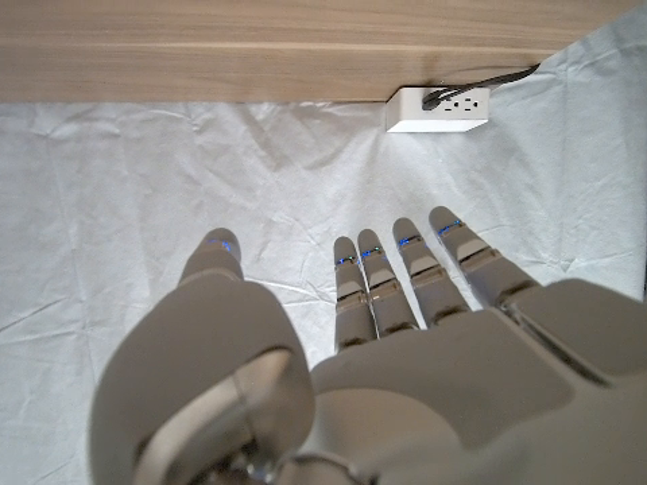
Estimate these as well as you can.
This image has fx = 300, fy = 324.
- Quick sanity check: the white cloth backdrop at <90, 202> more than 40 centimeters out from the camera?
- Yes.
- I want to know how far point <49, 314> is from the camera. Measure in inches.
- 19 inches.
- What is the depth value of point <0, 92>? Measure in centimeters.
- 42 centimeters.
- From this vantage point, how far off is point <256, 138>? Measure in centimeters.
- 50 centimeters.
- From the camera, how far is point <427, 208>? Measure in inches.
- 20 inches.
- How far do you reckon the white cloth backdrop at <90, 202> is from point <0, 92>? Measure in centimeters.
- 16 centimeters.
